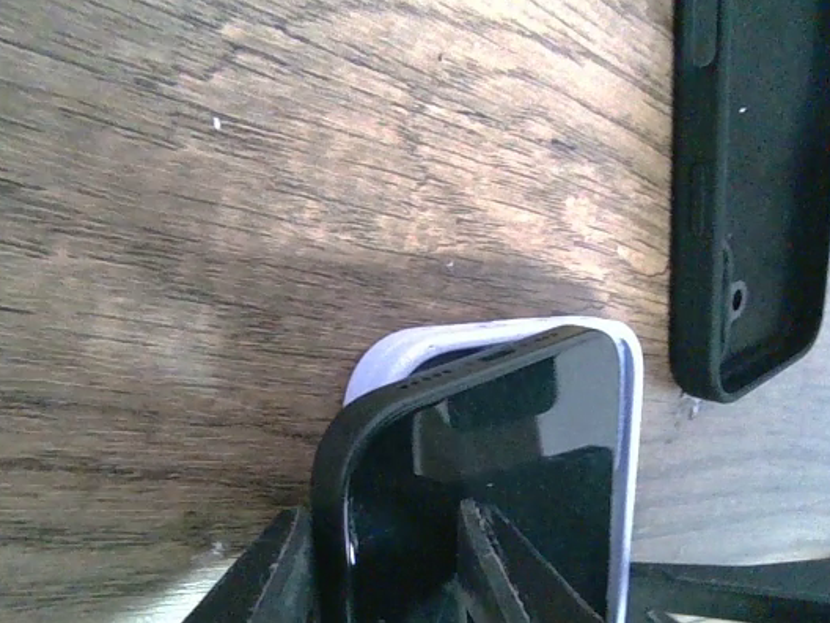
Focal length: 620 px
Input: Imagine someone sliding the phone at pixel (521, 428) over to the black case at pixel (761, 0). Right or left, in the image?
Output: Right
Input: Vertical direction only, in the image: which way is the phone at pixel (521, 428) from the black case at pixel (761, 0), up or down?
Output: Down
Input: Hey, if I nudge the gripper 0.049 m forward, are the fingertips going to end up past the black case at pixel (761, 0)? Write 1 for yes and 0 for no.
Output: 0
